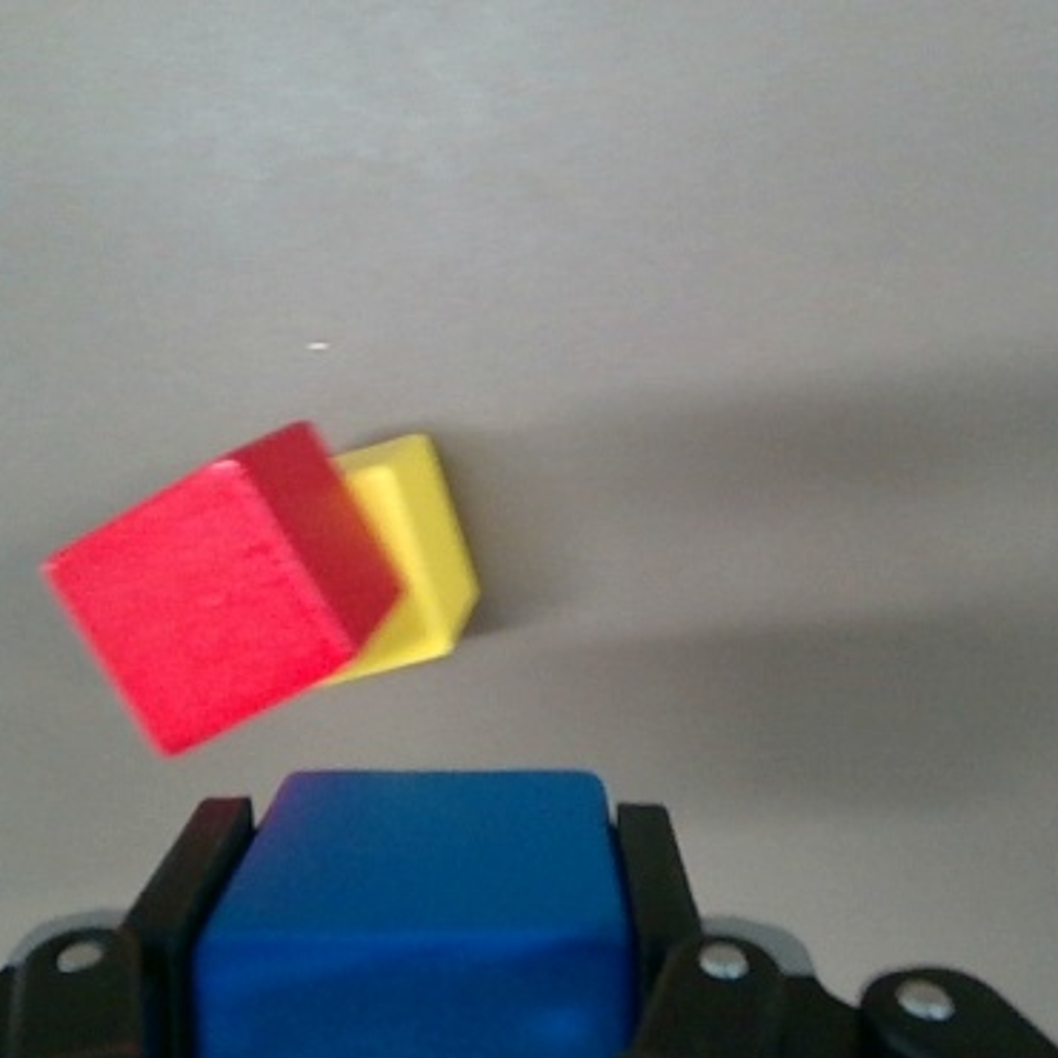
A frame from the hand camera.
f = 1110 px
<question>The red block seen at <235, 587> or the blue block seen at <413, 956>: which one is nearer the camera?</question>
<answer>the blue block</answer>
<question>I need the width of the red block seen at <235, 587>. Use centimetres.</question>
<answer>6.1 centimetres</answer>
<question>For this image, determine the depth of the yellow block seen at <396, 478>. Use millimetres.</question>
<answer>259 millimetres</answer>
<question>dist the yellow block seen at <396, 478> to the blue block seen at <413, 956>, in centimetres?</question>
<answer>14.8 centimetres</answer>
